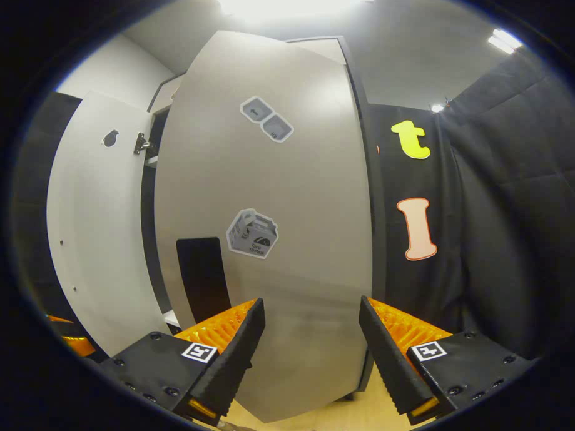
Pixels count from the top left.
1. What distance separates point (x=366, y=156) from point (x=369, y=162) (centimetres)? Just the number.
1.3
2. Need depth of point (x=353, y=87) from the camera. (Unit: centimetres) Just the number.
25.6
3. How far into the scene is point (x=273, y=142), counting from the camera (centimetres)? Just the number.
26.4
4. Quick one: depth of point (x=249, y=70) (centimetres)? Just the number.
27.8
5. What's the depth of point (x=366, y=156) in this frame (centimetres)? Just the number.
25.6
